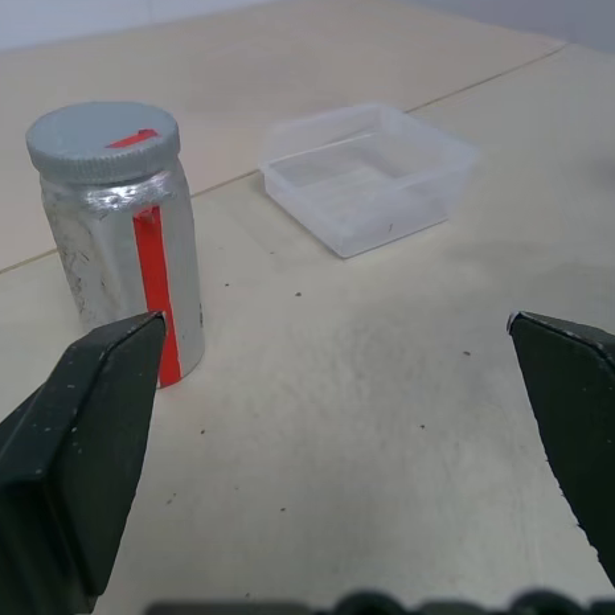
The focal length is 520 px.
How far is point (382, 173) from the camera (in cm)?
36.9
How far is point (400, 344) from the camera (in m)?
0.255
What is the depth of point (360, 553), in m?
0.179
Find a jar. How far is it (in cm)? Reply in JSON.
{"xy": [123, 232], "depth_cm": 17.7}
